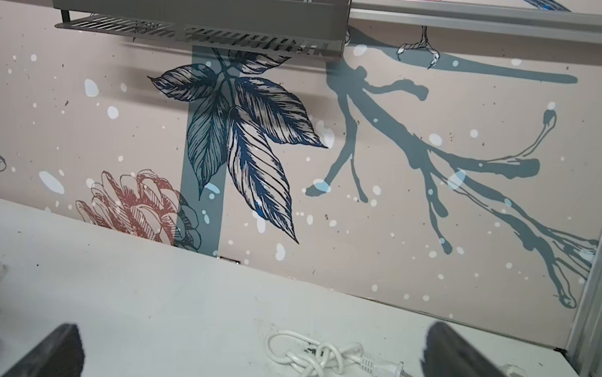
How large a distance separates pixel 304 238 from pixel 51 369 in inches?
21.59

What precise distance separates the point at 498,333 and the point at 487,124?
12.14 inches

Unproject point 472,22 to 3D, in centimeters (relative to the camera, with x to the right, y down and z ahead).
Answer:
(22.1, -20.6, 46.8)

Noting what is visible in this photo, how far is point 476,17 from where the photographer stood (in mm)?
466

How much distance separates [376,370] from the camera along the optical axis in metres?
0.458

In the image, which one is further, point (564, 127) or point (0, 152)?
point (0, 152)

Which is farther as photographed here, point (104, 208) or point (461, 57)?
point (104, 208)

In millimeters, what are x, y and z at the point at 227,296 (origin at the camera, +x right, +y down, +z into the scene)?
(-111, 145, 521)

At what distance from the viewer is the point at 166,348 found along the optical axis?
0.410 meters

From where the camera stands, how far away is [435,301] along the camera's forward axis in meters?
0.620

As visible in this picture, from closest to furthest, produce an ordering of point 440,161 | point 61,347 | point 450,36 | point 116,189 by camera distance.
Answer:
point 61,347, point 450,36, point 440,161, point 116,189

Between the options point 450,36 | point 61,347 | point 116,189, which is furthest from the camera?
point 116,189

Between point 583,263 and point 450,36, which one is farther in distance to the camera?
point 583,263

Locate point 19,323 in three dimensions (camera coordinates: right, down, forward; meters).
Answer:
(-0.334, 0.149, 0.389)

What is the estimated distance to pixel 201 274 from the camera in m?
0.557

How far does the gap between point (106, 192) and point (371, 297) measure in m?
0.519

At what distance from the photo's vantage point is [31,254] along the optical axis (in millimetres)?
503

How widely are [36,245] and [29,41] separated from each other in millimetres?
369

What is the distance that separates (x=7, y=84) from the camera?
23.75 inches

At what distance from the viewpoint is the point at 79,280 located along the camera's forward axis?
478 millimetres

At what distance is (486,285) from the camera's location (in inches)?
23.77

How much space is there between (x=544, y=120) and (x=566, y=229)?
0.152 m

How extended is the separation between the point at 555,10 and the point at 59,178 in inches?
33.61
